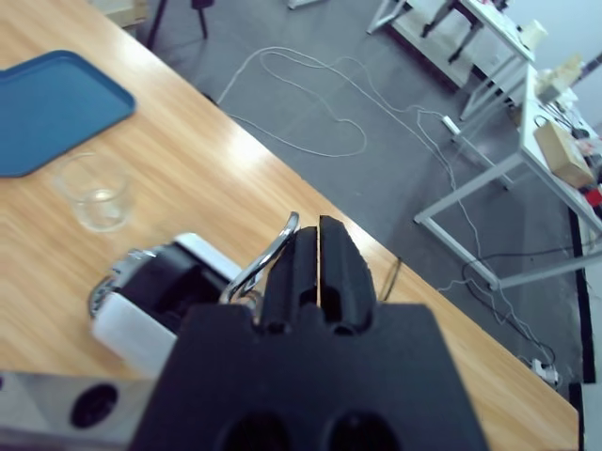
### How far back from the lens is the surface at (479, 302)?
a. 105.2 centimeters b. 177.5 centimeters
b

### Relative to the camera, is the surface at (447, 79) farther off than the teal tray seen at (52, 104)?
a. Yes b. No
a

### Which has the lower depth value, the surface at (26, 304) or the surface at (255, 61)?
a. the surface at (255, 61) b. the surface at (26, 304)
b

### From the camera's point of view, is the surface at (255, 18) or the surface at (143, 259) farther away?
a. the surface at (143, 259) b. the surface at (255, 18)
b

### If I'm looking through this camera, how far away is the surface at (173, 316)?
a. 37.4 centimeters b. 18.6 centimeters
b

### How far apart are the teal tray seen at (52, 104) and the surface at (255, 18) in real space, point to point?
a. 216.1 centimeters b. 472.2 centimeters c. 1031.7 centimeters
a

